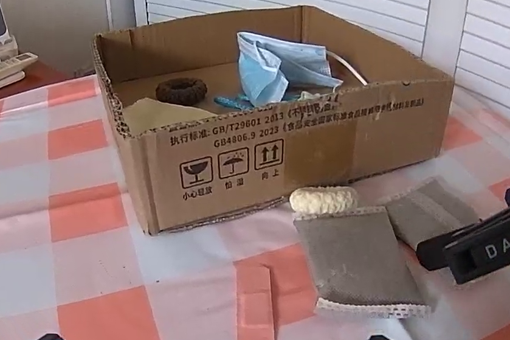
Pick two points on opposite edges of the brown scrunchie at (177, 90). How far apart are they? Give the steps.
Real span ≈ 4.6 cm
Edges: (155, 91), (206, 91)
Span in pixels = 206 - 155 = 51 px
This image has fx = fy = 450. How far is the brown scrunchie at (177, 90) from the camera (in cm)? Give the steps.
Depth = focal length * real span / span in pixels = 450 * 4.6 / 51 = 40.6 cm
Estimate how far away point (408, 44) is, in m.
0.561
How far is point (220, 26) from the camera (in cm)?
45.4
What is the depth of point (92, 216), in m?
0.309
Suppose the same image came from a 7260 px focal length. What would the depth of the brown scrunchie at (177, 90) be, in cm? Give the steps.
Depth = focal length * real span / span in pixels = 7260 * 4.6 / 51 = 654.8 cm
